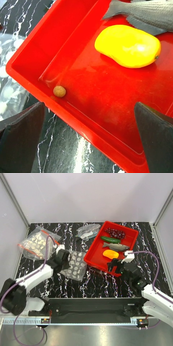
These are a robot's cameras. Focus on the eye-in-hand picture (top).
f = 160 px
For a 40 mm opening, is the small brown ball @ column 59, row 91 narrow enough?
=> yes
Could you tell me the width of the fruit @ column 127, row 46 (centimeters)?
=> To grasp the fruit @ column 127, row 46, the gripper must open about 6.4 cm.
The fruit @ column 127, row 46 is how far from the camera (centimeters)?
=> The fruit @ column 127, row 46 lies at roughly 25.0 cm from the camera.
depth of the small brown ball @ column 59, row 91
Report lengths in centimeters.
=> Relative to the camera, the small brown ball @ column 59, row 91 sits at a depth of 29.9 cm.
